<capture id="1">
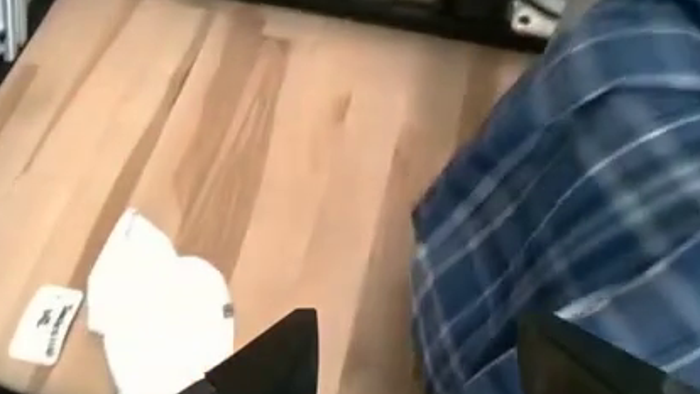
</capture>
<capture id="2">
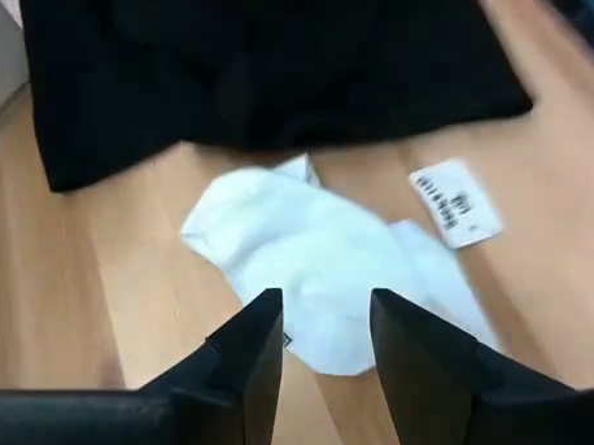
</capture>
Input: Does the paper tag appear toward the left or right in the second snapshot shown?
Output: Right
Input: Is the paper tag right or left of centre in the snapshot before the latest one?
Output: Left
